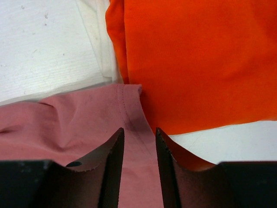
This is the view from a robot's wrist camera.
Give me the range from the camera to point (254,93).
Answer:
Around 16 centimeters.
Camera distance of point (96,60)?
Answer:
Around 21 centimeters.
With point (177,50) as zero, what's the depth of point (46,152)?
Answer:
Around 7 centimeters.
Which object, point (32,123) or point (102,106), has more distance to the camera?
Answer:
Point (32,123).
